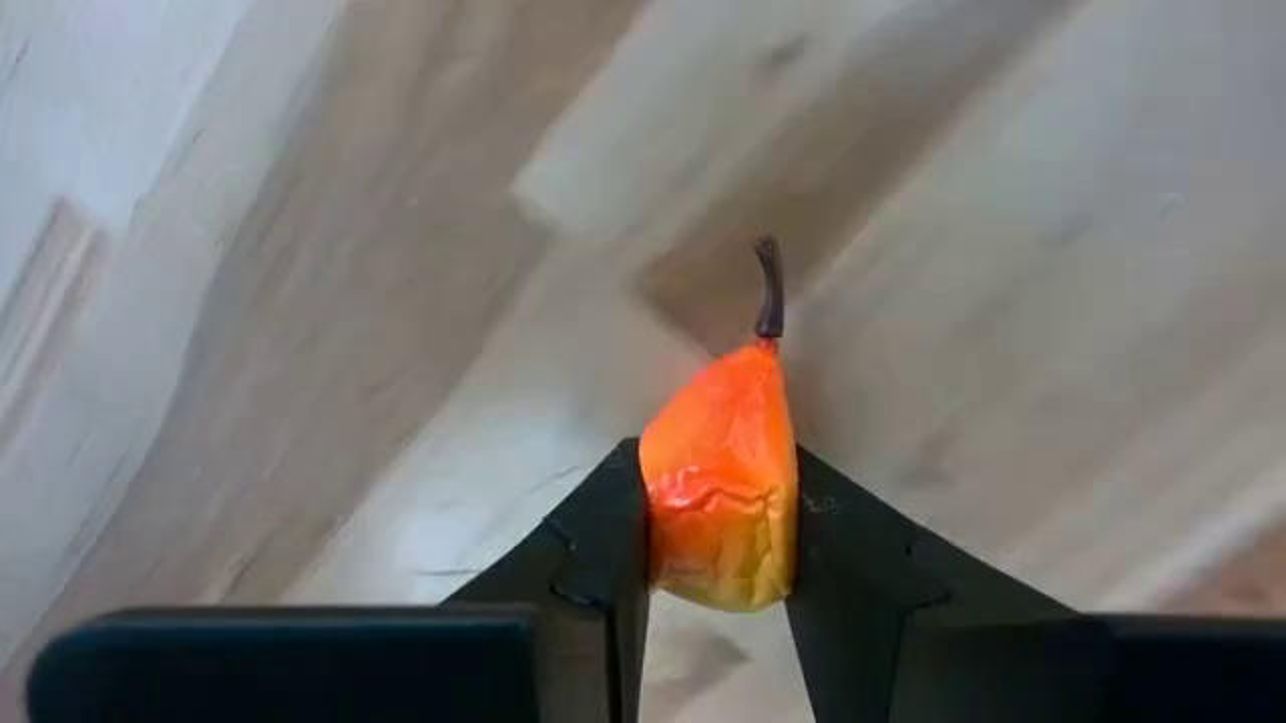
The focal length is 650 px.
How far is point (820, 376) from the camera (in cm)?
10.6
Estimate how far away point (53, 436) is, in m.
0.116
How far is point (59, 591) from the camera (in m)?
0.128
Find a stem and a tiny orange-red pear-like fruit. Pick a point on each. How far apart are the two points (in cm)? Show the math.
Stem: pixel (770, 294), depth ≈ 10.2 cm
Tiny orange-red pear-like fruit: pixel (718, 466), depth ≈ 8.5 cm
Difference in the image plane ≈ 2.6 cm
Depth difference = 10.2 - 8.5 = 1.7 cm
Total distance = √(difference in the image plane² + depth difference²) = √(2.6² + 1.7²) = 3.1 cm
